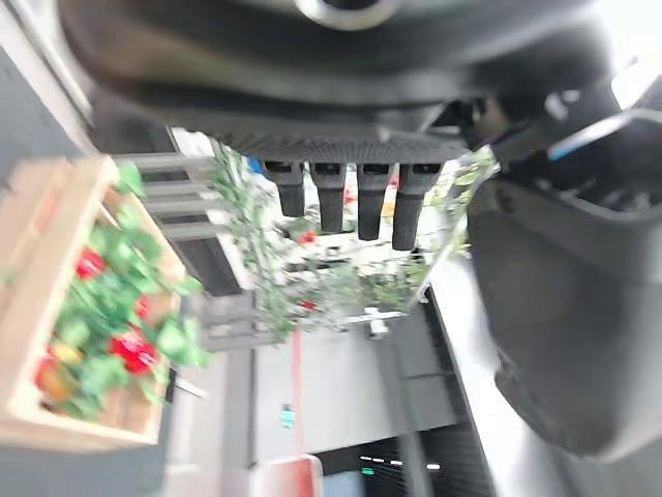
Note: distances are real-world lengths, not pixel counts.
d(the spot at pixel (x=44, y=401), the spot at pixel (x=407, y=68)):
59.9 cm
closer one (the spot at pixel (x=44, y=401), the spot at pixel (x=407, y=68)):
the spot at pixel (x=407, y=68)
the spot at pixel (x=16, y=308) depth:
34.6 cm
the spot at pixel (x=32, y=332) z-depth:
33.4 cm
nearer the camera, the spot at pixel (x=648, y=422) or the spot at pixel (x=441, y=51):
the spot at pixel (x=441, y=51)
real distance the spot at pixel (x=16, y=308) to the spot at pixel (x=32, y=332):
4.2 cm
viewer distance to the spot at pixel (x=565, y=244):
7.1 cm
